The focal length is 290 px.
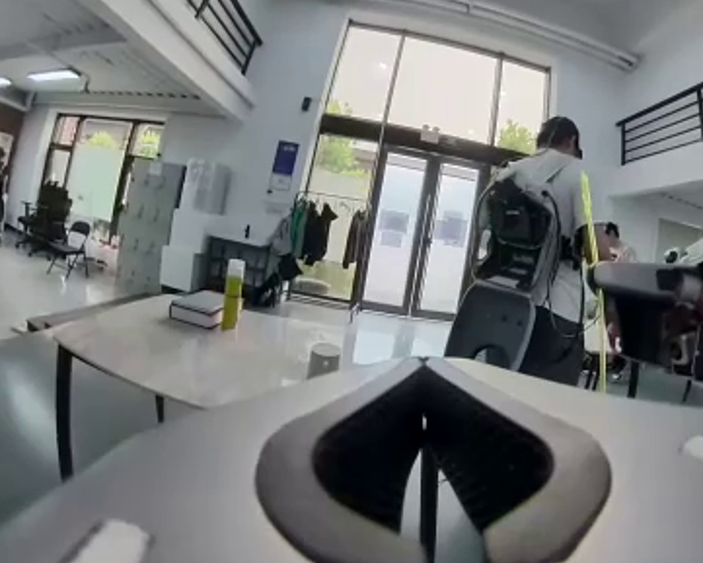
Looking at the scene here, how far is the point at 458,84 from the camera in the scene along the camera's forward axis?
3.570 metres

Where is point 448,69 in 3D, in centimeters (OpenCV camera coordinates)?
(139.2, -323.0, 355.2)

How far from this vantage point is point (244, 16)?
289.3 cm

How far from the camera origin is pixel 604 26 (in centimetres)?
254.2

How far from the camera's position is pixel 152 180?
11.707ft

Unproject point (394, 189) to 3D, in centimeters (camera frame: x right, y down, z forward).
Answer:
(57.9, -127.9, 396.4)

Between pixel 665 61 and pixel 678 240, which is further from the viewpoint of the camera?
pixel 678 240

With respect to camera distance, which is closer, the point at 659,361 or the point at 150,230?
the point at 659,361

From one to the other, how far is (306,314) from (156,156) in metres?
3.253

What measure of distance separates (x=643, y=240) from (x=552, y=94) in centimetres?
285.4

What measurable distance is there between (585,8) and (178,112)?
275.78 inches

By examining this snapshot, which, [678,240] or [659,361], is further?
[678,240]

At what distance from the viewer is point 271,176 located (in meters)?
3.819

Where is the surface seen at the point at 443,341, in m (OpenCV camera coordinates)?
(1.026, 0.726, 3.335)

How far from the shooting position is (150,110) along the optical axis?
3.880m

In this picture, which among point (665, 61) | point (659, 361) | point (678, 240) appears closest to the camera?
point (659, 361)

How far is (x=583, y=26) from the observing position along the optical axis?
8.628 feet

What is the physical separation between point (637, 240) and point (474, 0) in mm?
4559

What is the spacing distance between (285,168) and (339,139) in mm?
901

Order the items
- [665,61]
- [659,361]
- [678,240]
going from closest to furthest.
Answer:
[659,361], [665,61], [678,240]

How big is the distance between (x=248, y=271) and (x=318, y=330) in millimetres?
2961

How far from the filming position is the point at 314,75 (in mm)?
3553

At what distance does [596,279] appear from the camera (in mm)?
206
